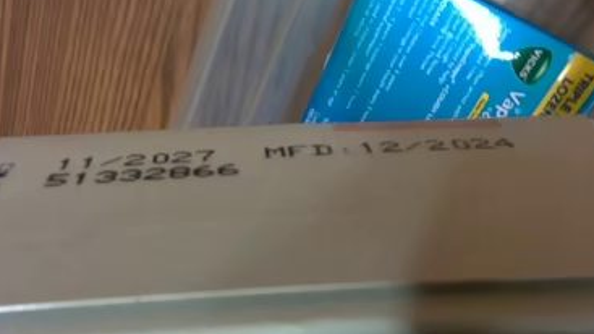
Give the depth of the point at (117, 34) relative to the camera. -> Approx. 263mm
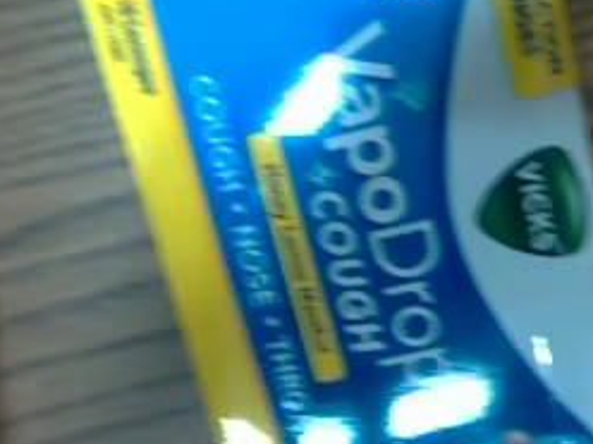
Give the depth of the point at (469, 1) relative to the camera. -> Approx. 124mm
